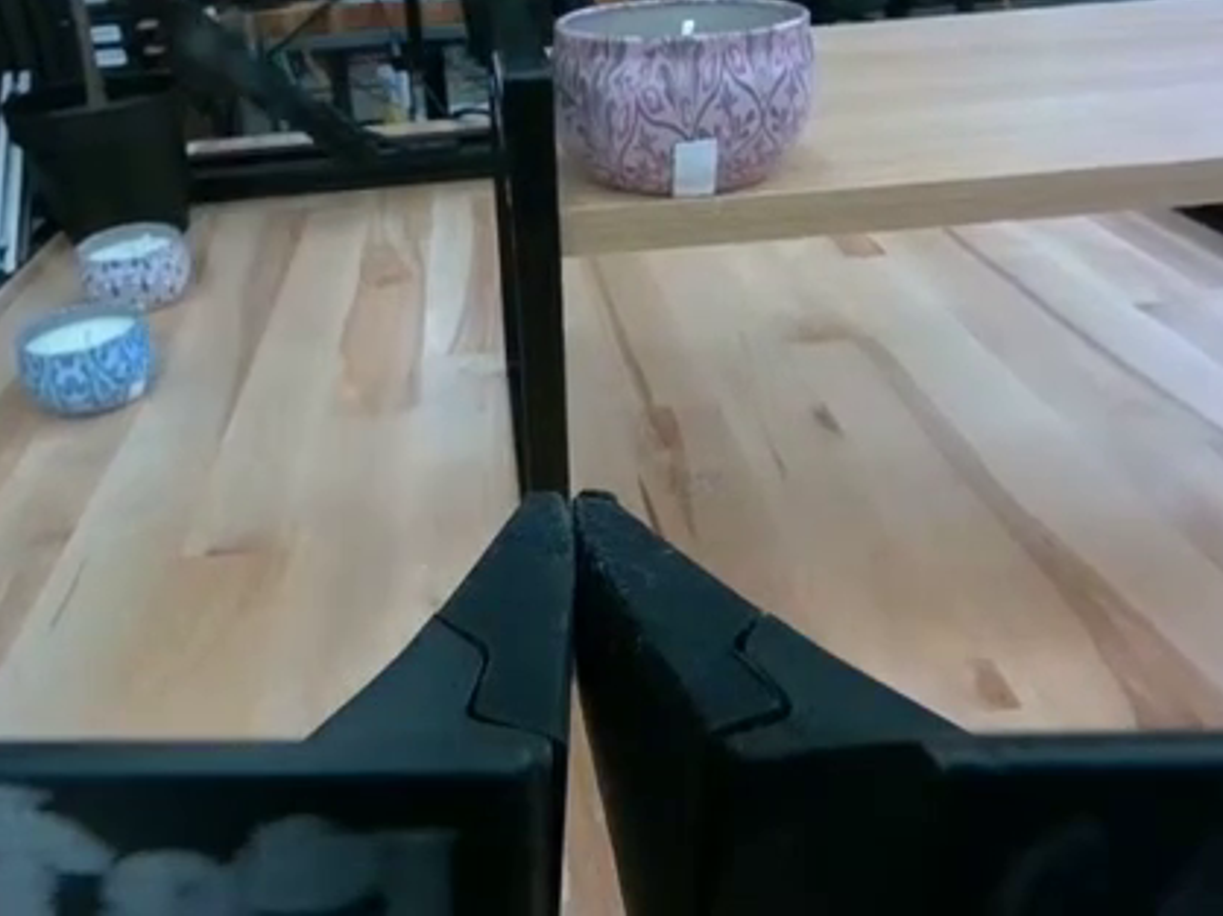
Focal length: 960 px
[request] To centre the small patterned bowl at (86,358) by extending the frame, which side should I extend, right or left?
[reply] Left
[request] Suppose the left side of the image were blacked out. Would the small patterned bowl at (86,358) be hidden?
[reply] Yes
